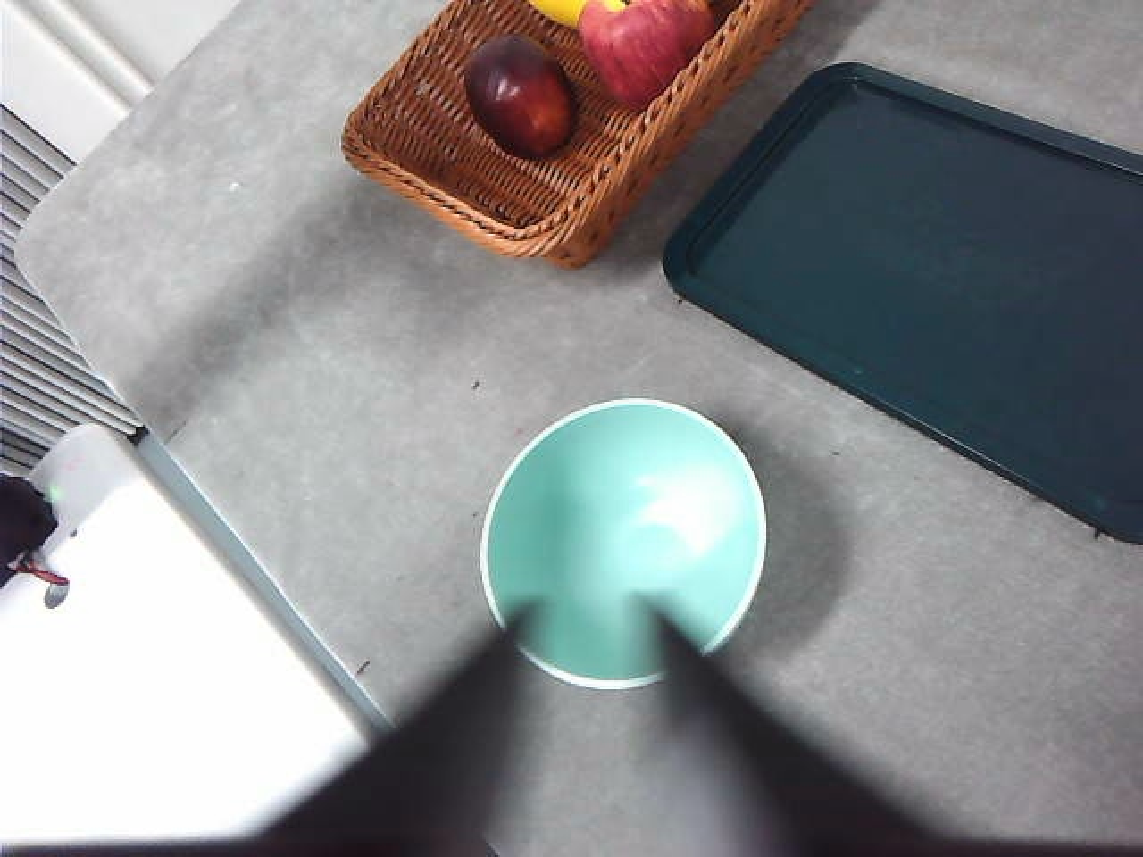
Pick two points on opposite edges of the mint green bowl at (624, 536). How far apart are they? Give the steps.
Actual span ≈ 12.0 cm
Edge pixels: (490, 609), (755, 476)
Apparent span = √((755 − 490)² + (609 − 476)²) = 297 px
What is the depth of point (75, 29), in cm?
118.7
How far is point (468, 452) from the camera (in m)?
0.432
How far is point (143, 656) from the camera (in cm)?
44.8
